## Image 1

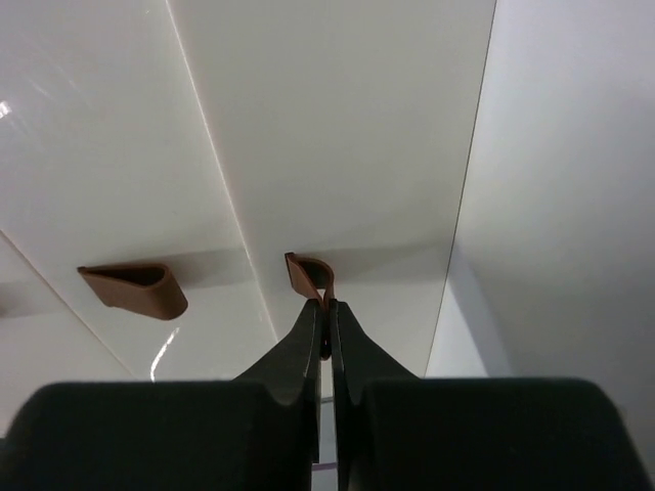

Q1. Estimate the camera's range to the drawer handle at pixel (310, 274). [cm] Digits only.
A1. 15.7

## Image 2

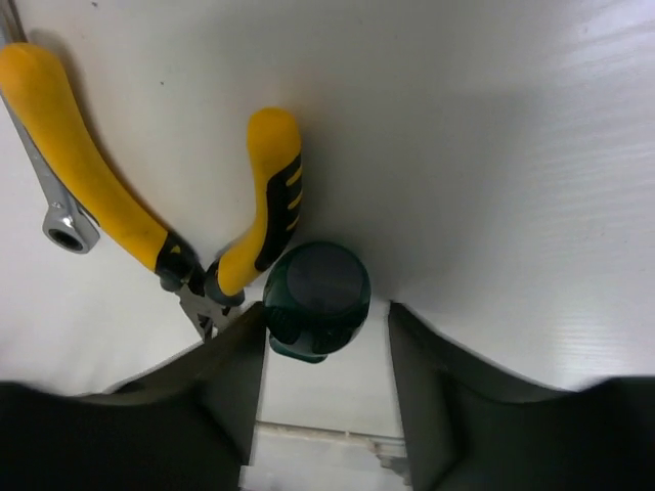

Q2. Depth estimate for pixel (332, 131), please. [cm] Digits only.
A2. 9.7

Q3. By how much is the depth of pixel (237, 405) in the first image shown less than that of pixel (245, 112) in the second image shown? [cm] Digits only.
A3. 6.6

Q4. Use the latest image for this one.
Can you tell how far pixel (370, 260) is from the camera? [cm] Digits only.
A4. 13.5

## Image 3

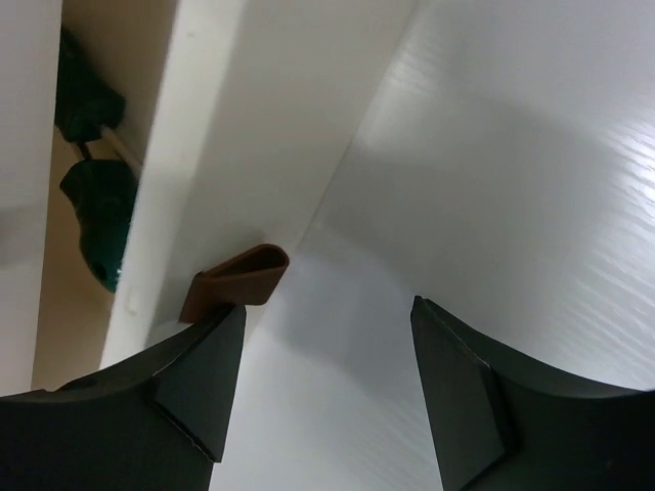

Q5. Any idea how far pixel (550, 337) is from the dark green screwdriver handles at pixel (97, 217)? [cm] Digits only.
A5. 17.9

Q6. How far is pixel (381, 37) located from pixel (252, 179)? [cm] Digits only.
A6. 5.7

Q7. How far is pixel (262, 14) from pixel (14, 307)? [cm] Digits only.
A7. 11.9

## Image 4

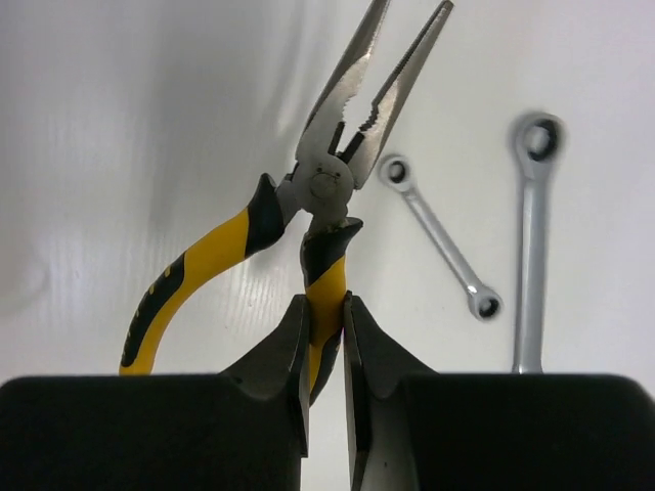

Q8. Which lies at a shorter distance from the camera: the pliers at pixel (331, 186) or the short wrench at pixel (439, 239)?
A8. pliers

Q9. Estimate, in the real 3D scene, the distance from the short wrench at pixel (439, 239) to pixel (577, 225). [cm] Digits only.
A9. 10.3

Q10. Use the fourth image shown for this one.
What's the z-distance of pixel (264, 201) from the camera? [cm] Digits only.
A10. 11.7

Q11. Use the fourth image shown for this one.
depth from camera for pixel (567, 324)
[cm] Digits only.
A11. 29.5

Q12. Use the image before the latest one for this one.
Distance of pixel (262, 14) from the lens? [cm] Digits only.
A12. 8.0

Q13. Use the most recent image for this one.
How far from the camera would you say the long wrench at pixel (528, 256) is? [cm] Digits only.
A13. 27.0

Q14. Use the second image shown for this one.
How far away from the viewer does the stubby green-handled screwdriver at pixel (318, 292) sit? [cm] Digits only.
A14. 12.2

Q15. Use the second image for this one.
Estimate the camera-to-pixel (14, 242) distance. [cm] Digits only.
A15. 18.6

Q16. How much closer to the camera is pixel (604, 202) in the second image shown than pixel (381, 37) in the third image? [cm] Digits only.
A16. 2.1

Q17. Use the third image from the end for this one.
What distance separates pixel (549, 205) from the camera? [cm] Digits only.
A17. 10.0

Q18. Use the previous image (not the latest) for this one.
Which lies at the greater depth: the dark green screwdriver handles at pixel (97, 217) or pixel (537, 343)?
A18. dark green screwdriver handles at pixel (97, 217)

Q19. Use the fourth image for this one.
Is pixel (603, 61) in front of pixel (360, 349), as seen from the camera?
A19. No.

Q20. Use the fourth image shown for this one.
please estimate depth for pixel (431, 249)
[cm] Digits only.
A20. 25.6

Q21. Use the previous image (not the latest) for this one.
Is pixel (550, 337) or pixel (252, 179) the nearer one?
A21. pixel (252, 179)

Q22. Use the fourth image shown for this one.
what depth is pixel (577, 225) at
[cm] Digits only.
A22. 27.2

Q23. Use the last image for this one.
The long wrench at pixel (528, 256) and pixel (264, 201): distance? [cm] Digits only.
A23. 21.6

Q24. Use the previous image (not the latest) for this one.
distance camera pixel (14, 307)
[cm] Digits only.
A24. 12.7

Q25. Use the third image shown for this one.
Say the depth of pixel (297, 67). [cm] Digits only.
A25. 9.6

